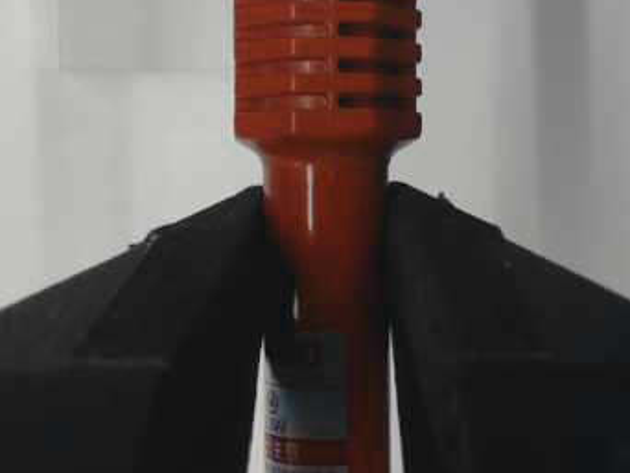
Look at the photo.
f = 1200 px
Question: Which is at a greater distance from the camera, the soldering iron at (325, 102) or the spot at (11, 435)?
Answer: The soldering iron at (325, 102).

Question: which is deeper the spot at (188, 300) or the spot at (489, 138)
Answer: The spot at (489, 138).

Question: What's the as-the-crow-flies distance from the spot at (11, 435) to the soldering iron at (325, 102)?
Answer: 7.9 centimetres.

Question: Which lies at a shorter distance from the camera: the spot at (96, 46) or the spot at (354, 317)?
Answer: The spot at (354, 317).

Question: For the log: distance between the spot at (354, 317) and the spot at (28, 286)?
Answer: 10.9 centimetres.

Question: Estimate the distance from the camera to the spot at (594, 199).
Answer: 25.9 centimetres.

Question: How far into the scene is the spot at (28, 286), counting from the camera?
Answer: 24.2 centimetres.

